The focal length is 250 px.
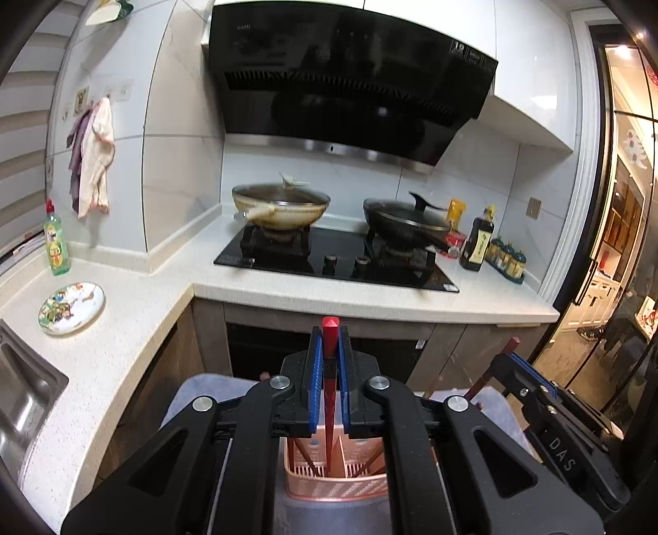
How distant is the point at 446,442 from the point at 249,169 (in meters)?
1.137

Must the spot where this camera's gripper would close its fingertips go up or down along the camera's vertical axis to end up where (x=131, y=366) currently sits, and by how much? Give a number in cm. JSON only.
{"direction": "down", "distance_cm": 13.3}

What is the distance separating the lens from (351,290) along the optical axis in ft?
2.193

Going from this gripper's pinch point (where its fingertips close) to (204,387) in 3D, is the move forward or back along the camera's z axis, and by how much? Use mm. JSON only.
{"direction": "forward", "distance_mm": 258}

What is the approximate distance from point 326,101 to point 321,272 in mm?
611

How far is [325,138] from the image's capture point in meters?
0.900

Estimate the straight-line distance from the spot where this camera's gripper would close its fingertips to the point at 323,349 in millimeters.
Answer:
18

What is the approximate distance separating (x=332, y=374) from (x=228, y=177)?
43.71 inches

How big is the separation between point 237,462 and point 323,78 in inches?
34.74

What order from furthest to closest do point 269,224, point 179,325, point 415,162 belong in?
point 415,162
point 269,224
point 179,325

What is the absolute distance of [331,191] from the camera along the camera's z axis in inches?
42.39

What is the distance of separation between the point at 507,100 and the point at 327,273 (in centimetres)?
84.8

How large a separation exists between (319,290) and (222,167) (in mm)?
765

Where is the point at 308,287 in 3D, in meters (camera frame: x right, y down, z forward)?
(-0.054, 0.053, 0.644)

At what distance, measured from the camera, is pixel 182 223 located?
72.6cm

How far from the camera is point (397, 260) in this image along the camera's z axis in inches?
33.91

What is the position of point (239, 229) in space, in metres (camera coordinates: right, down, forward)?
(-0.353, -0.147, 0.937)

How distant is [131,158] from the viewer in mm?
429

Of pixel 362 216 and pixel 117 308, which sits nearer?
pixel 117 308

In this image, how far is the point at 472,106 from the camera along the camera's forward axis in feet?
1.999

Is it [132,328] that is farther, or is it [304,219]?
[304,219]

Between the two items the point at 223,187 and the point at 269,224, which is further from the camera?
the point at 223,187

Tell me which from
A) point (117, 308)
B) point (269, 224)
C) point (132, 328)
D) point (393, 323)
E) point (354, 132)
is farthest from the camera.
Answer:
point (354, 132)

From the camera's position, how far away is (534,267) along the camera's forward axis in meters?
0.891

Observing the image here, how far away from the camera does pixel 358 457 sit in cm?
27.7

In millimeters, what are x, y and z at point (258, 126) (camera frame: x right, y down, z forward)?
(-278, -547, 854)

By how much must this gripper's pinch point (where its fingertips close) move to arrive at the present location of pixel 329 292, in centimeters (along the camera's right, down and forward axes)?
(0.0, 2.9, 51.0)
